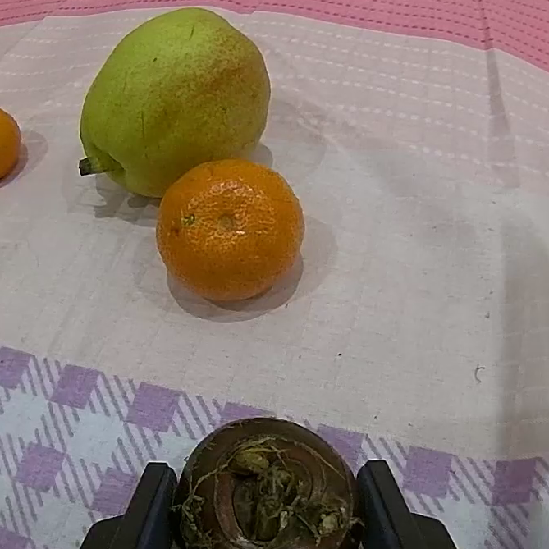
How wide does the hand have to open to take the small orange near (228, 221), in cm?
Somewhere near 4.0 cm.
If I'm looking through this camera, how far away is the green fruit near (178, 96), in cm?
It's 13.3 cm away.
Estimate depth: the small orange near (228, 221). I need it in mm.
Roughly 129 mm.
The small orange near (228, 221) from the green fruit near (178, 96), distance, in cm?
4.3 cm or so.
